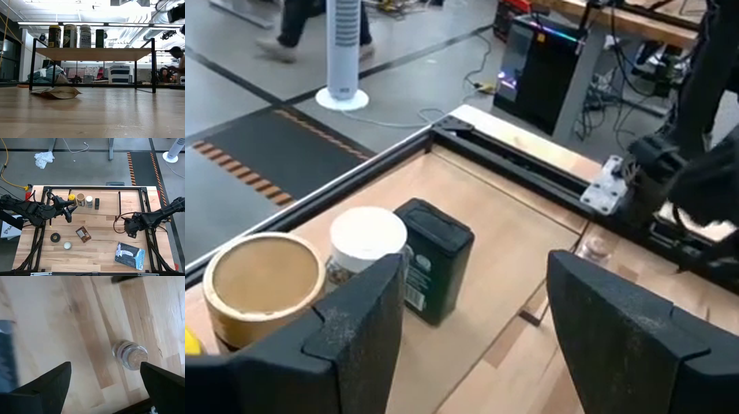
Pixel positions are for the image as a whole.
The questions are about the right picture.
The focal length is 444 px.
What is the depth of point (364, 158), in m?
2.176
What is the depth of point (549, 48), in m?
2.425
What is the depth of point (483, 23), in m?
4.194
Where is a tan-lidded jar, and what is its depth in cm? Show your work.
Location: (264, 282)
Edges: (208, 313), (314, 252)
Apparent span = sqrt((314 - 208)^2 + (313 - 252)^2) = 122 px
True span ≈ 5.8 cm
Depth = focal length * true span / apparent span = 444 * 5.8 / 122 = 21.1 cm
